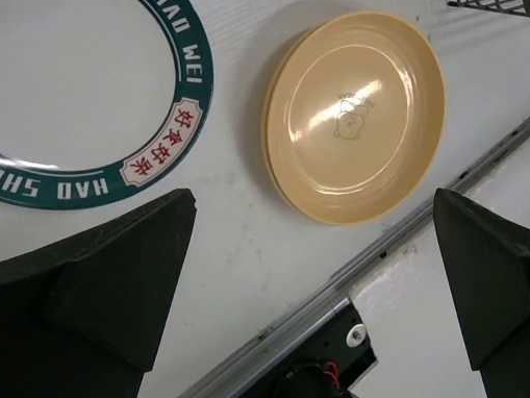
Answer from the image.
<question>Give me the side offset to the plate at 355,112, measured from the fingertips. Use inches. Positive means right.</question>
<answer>+1.3</answer>
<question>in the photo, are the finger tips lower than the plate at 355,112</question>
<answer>yes</answer>
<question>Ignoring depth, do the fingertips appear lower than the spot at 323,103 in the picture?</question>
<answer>yes</answer>
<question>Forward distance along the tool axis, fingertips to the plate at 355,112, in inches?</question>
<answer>7.7</answer>
